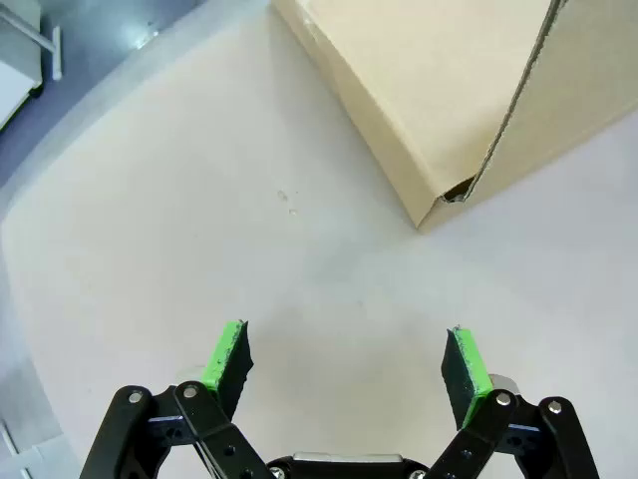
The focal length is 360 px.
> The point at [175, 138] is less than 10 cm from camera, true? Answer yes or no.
No.
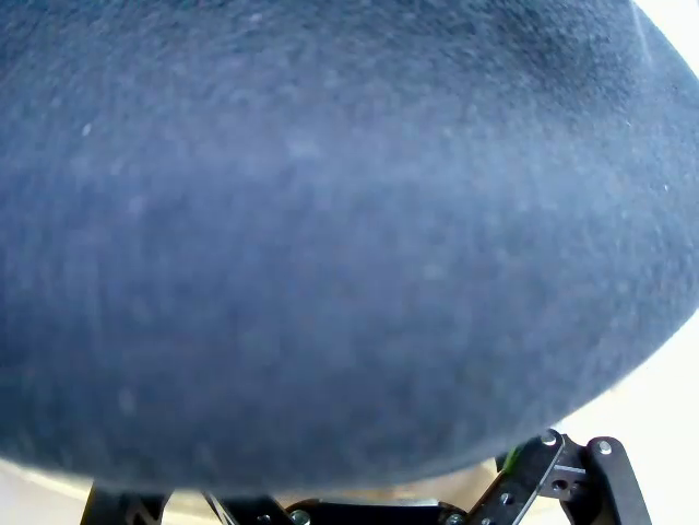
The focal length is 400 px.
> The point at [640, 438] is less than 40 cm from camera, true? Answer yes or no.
Yes.
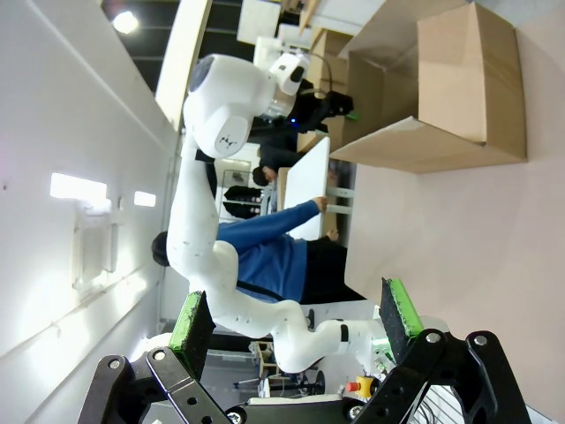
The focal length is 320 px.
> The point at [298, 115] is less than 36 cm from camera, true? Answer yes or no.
No.
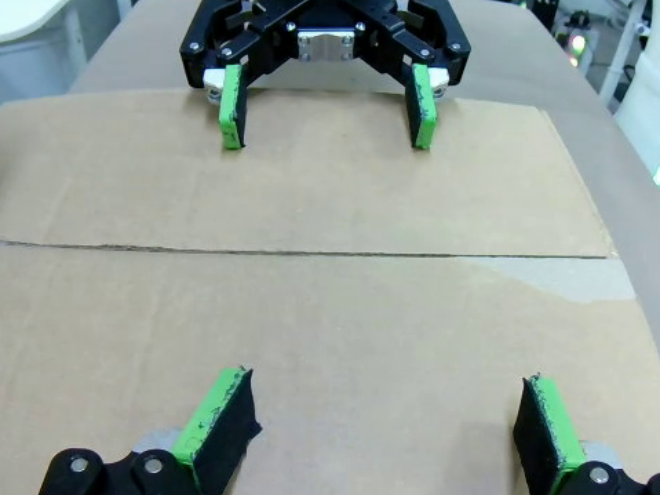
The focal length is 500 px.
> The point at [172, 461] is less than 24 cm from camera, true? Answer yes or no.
Yes.
